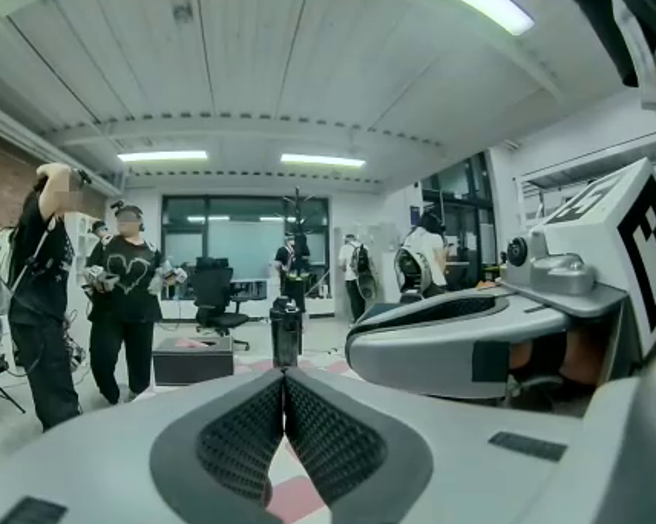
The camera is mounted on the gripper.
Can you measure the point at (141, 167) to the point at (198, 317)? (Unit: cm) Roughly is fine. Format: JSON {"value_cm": 303}
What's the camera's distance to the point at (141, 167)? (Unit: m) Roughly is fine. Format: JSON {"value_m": 3.12}
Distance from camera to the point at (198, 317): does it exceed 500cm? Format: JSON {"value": false}
